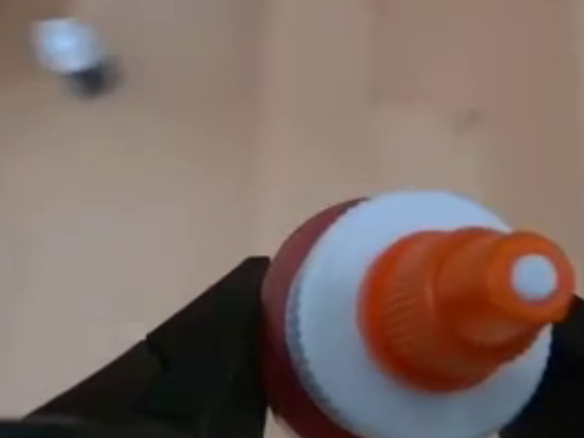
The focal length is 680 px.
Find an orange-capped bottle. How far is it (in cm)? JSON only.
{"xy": [413, 327], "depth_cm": 6.4}
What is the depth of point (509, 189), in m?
0.29
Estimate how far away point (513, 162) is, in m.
0.29
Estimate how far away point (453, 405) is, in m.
0.07
